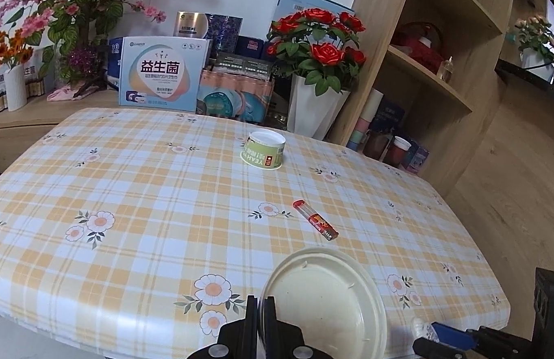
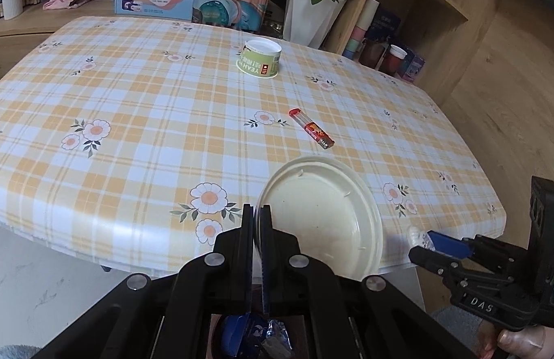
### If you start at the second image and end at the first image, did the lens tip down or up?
Up

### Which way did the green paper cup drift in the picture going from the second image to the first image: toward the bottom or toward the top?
Toward the bottom

